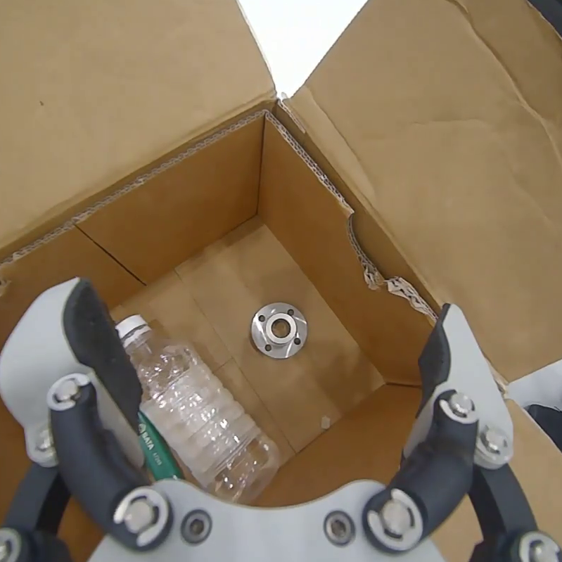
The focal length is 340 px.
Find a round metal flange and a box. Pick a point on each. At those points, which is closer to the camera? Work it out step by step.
Round metal flange: pixel (279, 330), depth: about 34.2 cm
Box: pixel (465, 147), depth: about 18.2 cm
Comparison: 18.2 < 34.2
Closer: box
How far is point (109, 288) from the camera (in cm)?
29.8
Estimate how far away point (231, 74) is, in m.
0.212
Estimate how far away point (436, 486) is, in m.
0.065
